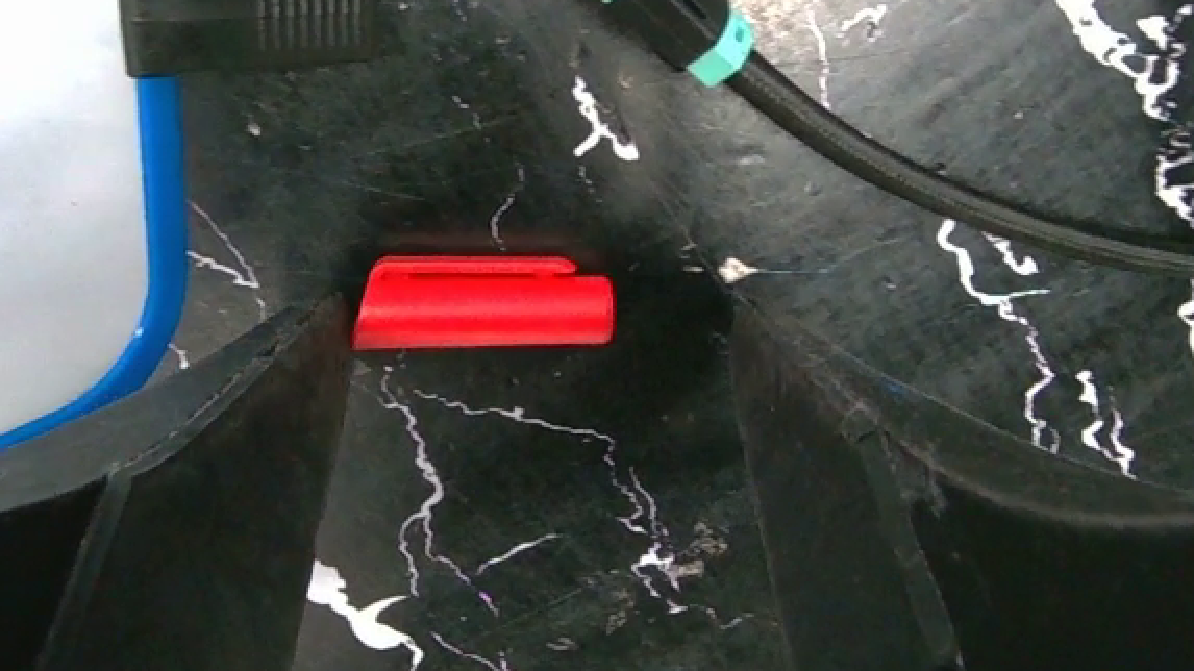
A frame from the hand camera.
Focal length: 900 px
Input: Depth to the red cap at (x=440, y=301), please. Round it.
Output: 14 centimeters
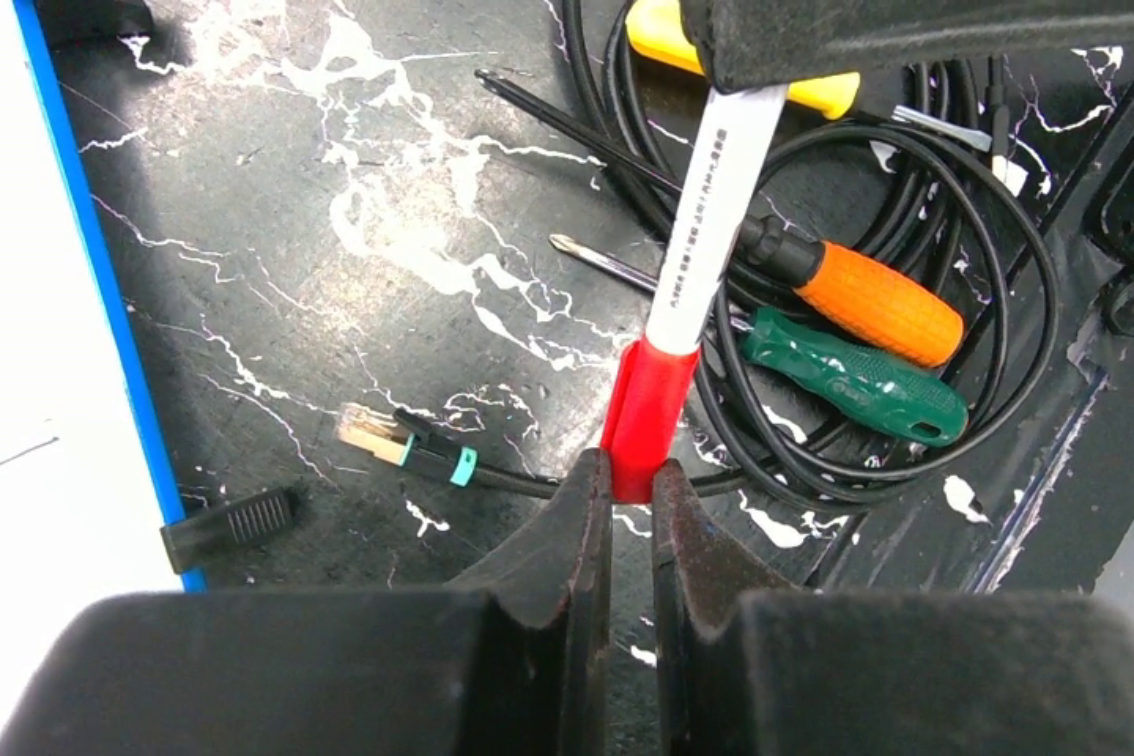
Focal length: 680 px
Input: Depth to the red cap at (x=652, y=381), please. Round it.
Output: 13 centimeters
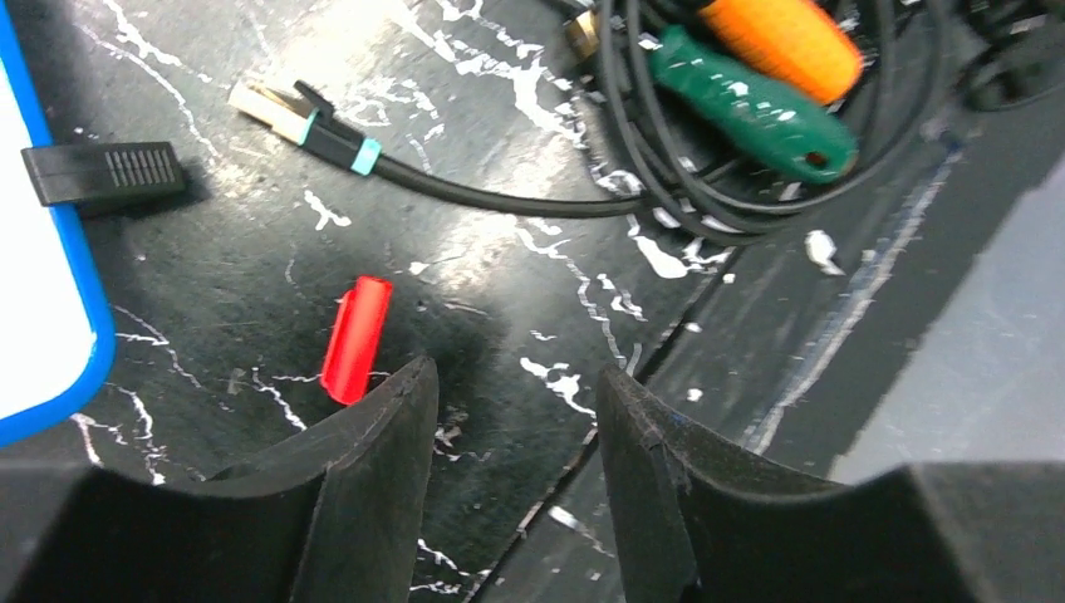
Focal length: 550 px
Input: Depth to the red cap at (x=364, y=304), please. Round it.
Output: 17 centimeters
